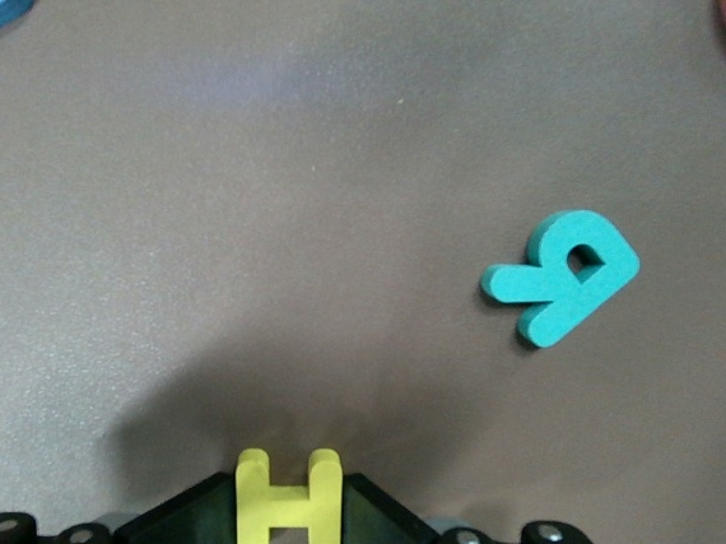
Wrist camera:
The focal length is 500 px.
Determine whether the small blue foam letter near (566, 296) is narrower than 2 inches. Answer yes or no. Yes
